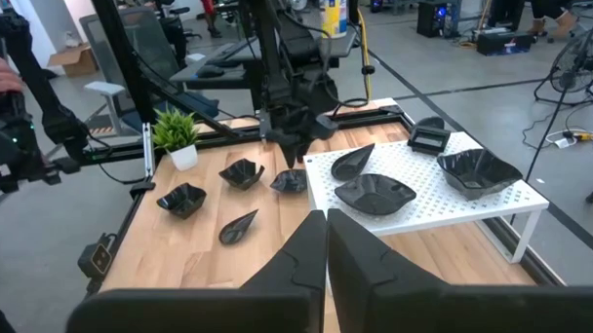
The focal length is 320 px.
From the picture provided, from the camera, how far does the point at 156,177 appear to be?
0.832 meters

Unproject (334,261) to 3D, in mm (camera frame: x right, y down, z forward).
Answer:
(10, 27, 88)

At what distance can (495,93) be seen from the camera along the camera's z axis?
2.952m

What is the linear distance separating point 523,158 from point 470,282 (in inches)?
80.37

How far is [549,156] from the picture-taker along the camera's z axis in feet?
6.836

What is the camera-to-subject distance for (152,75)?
0.831 metres

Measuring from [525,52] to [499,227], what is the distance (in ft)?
14.339

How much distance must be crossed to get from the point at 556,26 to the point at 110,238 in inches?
208.21

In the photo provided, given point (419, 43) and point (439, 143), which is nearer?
point (439, 143)

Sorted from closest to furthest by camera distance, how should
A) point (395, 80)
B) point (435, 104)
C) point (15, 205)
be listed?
1. point (15, 205)
2. point (435, 104)
3. point (395, 80)

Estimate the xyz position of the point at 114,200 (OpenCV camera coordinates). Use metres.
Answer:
(-1.242, 0.230, 2.149)

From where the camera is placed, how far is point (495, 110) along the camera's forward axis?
8.802 ft

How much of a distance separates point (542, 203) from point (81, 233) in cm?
222.9

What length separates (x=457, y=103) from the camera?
9.378 feet

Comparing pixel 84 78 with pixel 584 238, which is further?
pixel 84 78

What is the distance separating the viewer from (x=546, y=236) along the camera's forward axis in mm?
1545

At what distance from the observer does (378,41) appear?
483.8 centimetres

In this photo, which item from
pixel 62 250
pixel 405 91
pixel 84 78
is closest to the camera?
pixel 62 250

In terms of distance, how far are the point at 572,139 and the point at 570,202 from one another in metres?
0.747

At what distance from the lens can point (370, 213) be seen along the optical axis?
427 millimetres

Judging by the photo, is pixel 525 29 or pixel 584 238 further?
pixel 525 29

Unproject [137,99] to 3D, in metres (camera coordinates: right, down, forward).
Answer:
(-0.414, -0.173, 0.820)

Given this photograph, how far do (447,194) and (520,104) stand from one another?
2.889m
